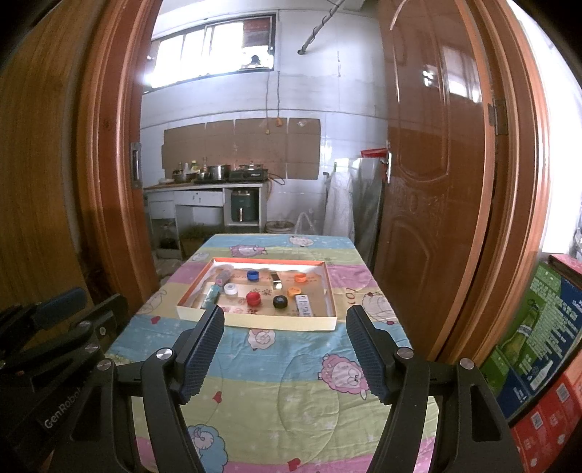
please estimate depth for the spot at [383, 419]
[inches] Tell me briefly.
The camera is separated from the spot at [383, 419] by 8 in.
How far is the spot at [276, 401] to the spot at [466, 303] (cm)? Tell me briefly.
The spot at [466, 303] lies at a distance from the spot at [276, 401] of about 59 cm.
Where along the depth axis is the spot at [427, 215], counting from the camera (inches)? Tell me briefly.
The z-distance from the camera to the spot at [427, 215] is 27 in.
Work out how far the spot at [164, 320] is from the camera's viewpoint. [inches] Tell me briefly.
The distance from the camera to the spot at [164, 320] is 15 in.
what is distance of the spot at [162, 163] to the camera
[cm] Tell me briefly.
Looking through the camera, the spot at [162, 163] is about 223 cm away.
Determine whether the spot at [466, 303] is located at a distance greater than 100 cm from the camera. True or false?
false
